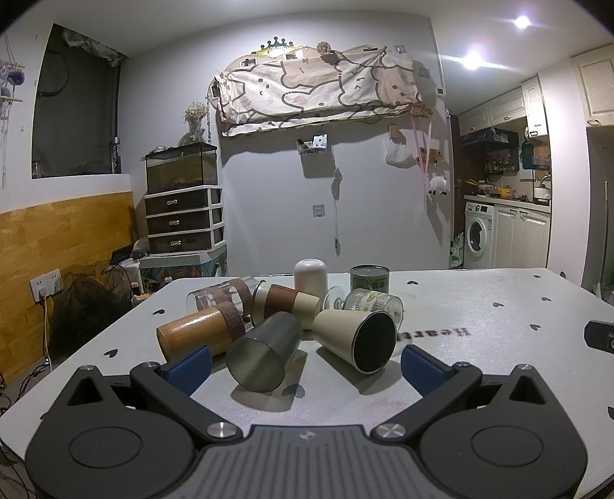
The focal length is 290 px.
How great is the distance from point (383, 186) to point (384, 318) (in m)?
1.06

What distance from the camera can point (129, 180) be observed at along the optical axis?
4.374ft

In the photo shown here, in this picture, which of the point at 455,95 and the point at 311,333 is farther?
the point at 455,95

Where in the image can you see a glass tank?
[181,167]

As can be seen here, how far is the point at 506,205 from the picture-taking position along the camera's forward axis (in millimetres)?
2124

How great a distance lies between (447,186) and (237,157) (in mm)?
1023

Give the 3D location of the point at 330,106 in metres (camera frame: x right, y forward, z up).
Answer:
(0.117, 1.126, 0.787)

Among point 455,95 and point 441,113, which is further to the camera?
point 455,95

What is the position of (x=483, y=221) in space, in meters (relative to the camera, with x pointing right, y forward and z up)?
(1.899, 2.579, 0.630)

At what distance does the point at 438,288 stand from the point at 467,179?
3.27 metres

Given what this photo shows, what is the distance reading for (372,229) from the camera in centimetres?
132.9

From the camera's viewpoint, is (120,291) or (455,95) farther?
(455,95)

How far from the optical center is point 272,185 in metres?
1.31

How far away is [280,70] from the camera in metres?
1.10

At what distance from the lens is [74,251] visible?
93.0cm

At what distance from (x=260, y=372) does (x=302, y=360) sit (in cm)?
9.0

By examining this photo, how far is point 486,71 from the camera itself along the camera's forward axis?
1.44 metres

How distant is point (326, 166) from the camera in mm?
1259
